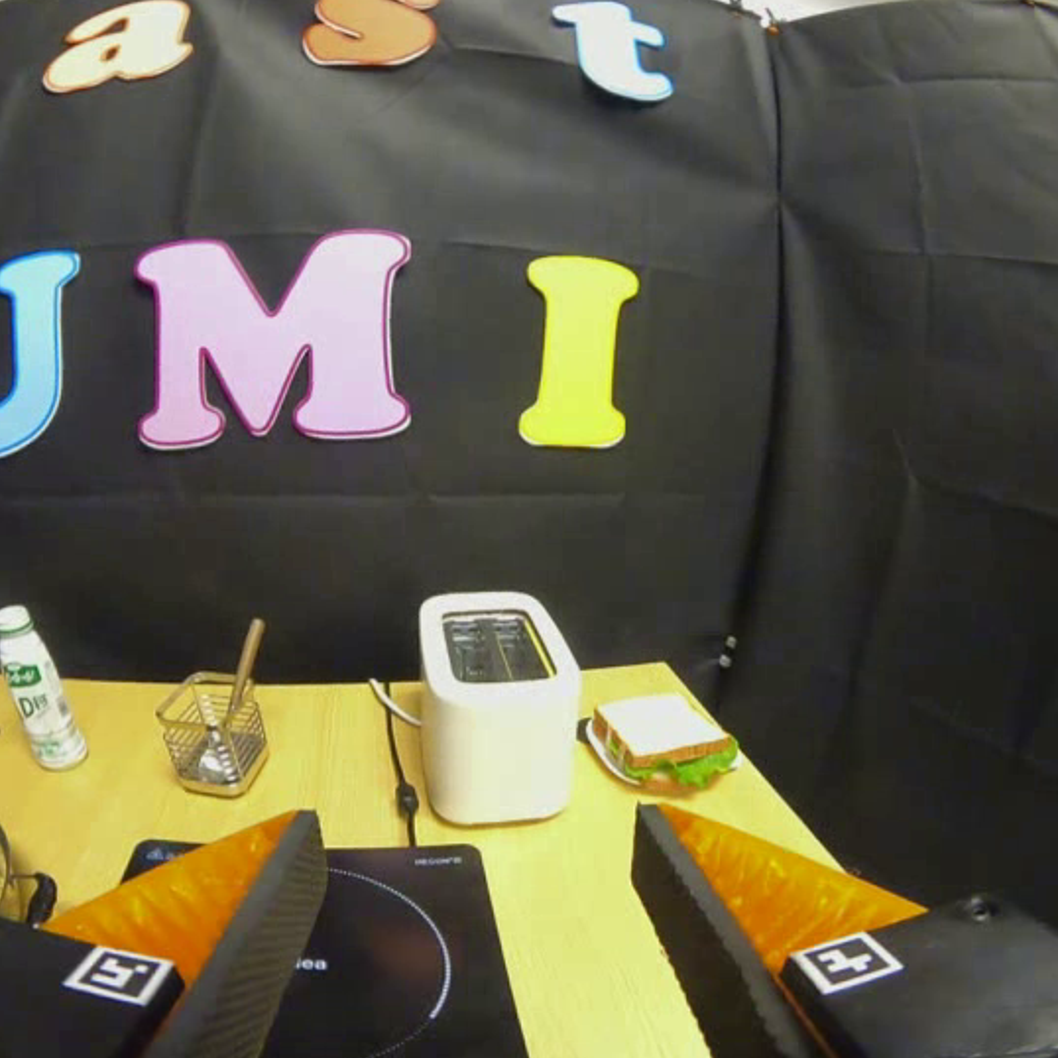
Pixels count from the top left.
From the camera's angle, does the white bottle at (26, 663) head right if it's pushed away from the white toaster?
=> no
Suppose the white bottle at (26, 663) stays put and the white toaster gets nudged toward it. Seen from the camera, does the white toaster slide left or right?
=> left
